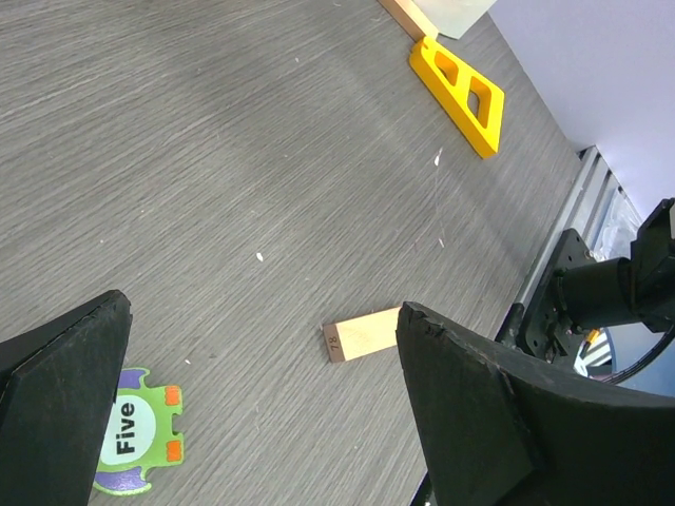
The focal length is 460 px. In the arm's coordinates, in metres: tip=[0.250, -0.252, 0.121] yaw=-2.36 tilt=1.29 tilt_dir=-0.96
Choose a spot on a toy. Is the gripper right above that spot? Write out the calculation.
Toy: pixel (142, 445)
Spot straight below the gripper: (158, 355)
Error right in the picture ≈ -0.009 m
Error up in the picture ≈ -0.043 m
Picture right, in the arm's axes = (cos(yaw), sin(yaw)) = (cos(-2.36), sin(-2.36)) = (-0.710, -0.704)
Picture up, in the arm's axes = (-sin(yaw), cos(yaw)) = (0.704, -0.710)
Move = error right × picture right + error up × picture up = -0.009 × (-0.710, -0.704) + (-0.043) × (0.704, -0.710) = (-0.024, 0.037) m
Goal = tip + move = (0.250, -0.252) + (-0.024, 0.037) = (0.226, -0.215) m
Distance to move = √((-0.024)² + 0.037²) = 0.044 m
Lined up (within 0.02 m)? 0.044 ≥ 0.02, so no
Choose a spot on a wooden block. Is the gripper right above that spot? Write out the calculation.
Wooden block: pixel (360, 336)
Spot straight below the gripper: (158, 355)
Error right in the picture ≈ 0.128 m
Error up in the picture ≈ 0.021 m
Picture right, in the arm's axes = (cos(yaw), sin(yaw)) = (cos(-2.36), sin(-2.36)) = (-0.710, -0.704)
Picture up, in the arm's axes = (-sin(yaw), cos(yaw)) = (0.704, -0.710)
Move = error right × picture right + error up × picture up = 0.128 × (-0.710, -0.704) + 0.021 × (0.704, -0.710) = (-0.076, -0.105) m
Goal = tip + move = (0.250, -0.252) + (-0.076, -0.105) = (0.174, -0.357) m
Distance to move = √((-0.076)² + (-0.105)²) = 0.130 m
Lined up (within 0.02 m)? 0.130 ≥ 0.02, so no
